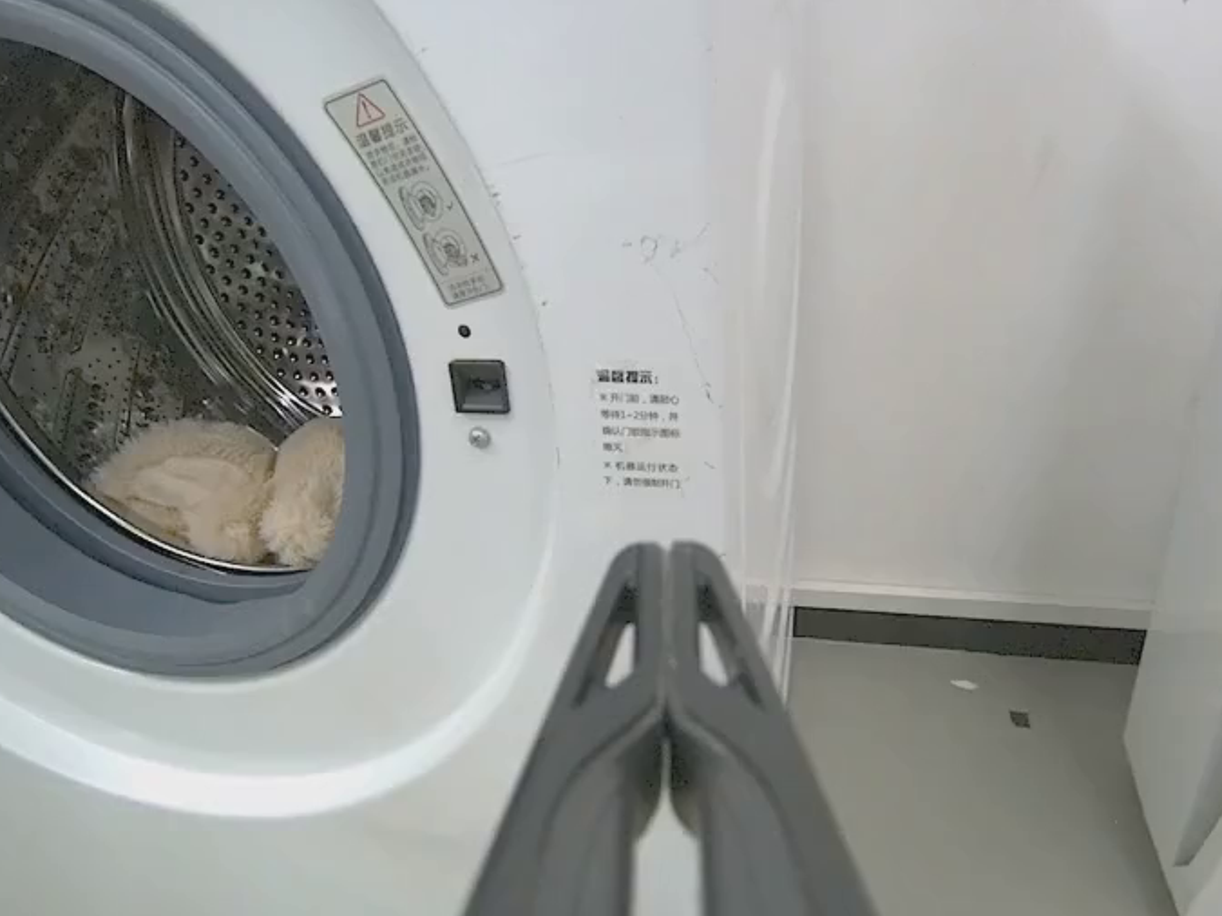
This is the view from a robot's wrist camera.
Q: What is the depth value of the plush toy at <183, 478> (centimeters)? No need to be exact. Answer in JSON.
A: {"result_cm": 57}
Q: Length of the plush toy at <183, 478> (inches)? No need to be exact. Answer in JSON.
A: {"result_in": 5}
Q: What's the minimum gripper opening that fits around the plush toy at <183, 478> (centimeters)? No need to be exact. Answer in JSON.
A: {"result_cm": 8}
